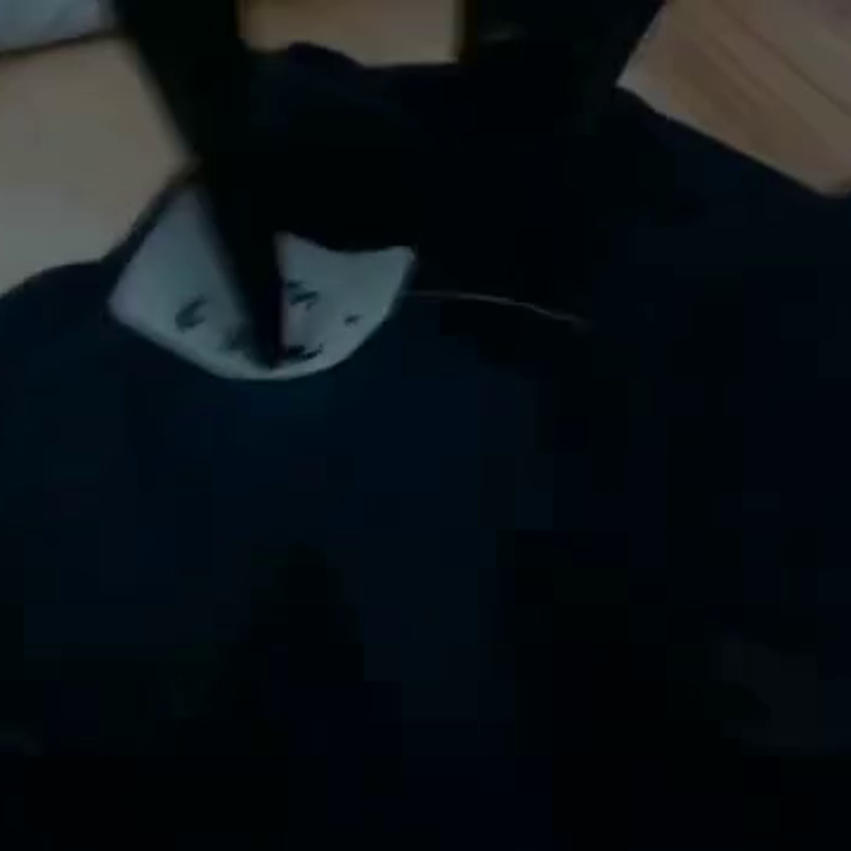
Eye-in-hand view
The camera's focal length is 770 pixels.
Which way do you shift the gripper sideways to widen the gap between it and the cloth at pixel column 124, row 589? Right
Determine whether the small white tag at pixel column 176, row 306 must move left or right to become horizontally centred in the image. Right
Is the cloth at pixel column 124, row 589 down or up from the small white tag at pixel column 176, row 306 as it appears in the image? Down
